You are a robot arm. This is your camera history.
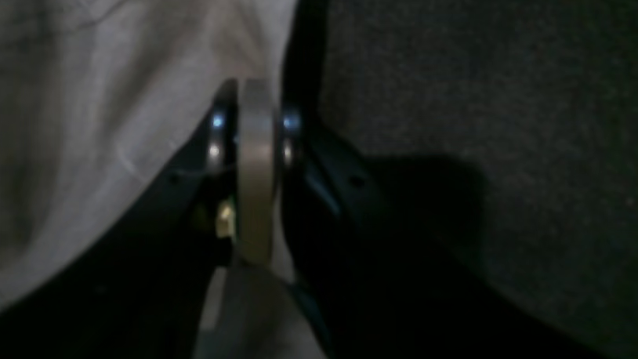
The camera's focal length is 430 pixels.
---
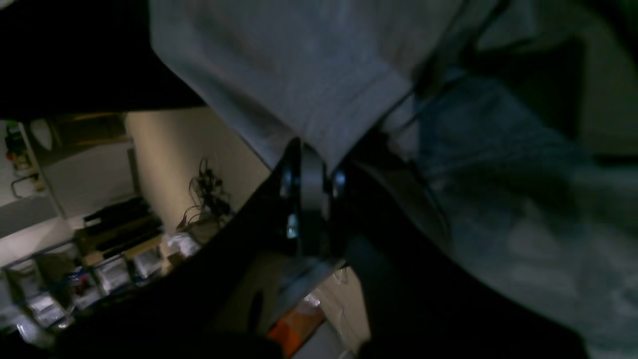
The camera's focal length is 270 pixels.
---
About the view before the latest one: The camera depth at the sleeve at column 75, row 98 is 13.2cm.
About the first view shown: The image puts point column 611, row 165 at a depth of 12.0cm.
